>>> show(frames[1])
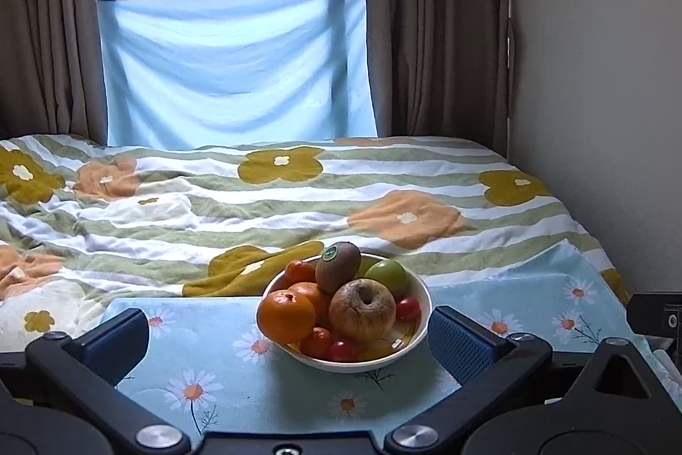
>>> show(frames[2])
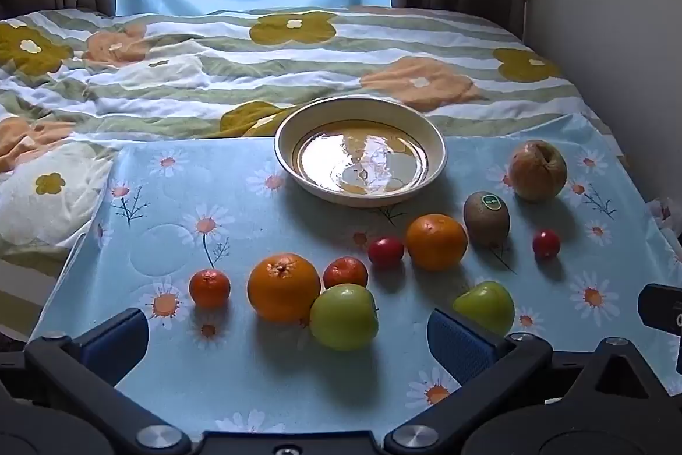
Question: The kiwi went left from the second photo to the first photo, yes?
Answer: yes

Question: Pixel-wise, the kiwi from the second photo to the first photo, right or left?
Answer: left

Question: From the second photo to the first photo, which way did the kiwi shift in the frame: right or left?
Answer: left

